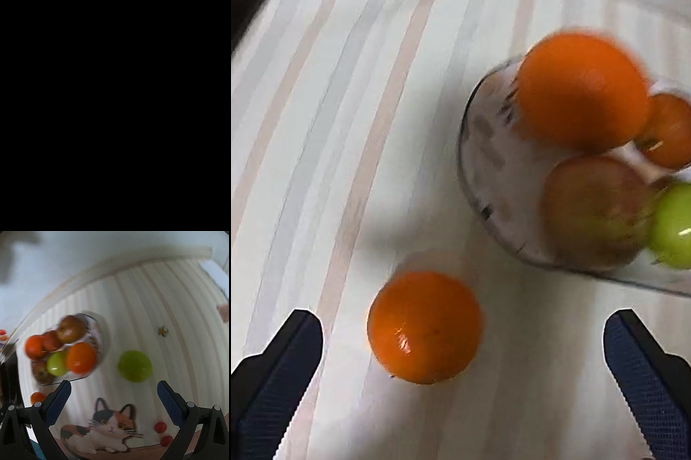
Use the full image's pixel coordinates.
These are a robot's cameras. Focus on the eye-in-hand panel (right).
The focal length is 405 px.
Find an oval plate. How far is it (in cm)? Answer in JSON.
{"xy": [477, 163], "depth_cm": 25.1}
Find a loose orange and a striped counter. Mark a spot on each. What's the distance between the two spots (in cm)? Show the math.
Loose orange: pixel (426, 325), depth: about 19.4 cm
Striped counter: pixel (300, 149), depth: about 26.9 cm
Offset across the image: about 13.7 cm
Depth offset = 26.9 - 19.4 = 7.5 cm
Straight-line distance = sqrt(offset across the image^2 + depth offset^2) = sqrt(13.7^2 + 7.5^2) = 15.6 cm
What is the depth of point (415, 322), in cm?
19.4
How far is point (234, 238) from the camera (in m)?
0.247
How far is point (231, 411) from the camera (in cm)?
6.6
